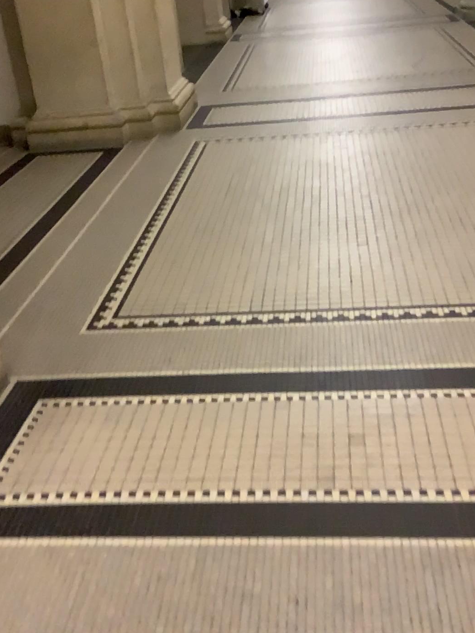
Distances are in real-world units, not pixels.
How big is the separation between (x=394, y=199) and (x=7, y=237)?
2024 mm

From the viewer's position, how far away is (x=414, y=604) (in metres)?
1.58

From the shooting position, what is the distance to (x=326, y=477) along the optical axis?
1940 mm

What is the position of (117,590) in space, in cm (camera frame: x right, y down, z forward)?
(-27, 62, 170)

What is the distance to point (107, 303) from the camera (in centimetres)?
298

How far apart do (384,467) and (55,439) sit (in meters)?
0.97

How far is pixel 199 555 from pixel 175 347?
0.98m

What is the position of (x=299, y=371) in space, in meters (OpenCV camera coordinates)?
(0.20, 0.18, 2.41)

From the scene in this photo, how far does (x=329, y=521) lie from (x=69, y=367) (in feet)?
3.79

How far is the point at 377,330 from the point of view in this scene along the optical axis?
8.50ft

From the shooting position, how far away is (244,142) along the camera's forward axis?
491 centimetres

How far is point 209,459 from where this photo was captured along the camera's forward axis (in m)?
2.05

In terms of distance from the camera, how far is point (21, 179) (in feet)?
15.2

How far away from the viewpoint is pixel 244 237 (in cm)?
345

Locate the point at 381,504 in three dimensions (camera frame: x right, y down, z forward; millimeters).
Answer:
(360, 469, 1835)

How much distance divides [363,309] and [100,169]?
102 inches

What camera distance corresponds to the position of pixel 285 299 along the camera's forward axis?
2.86 metres

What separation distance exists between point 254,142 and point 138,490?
11.1 ft
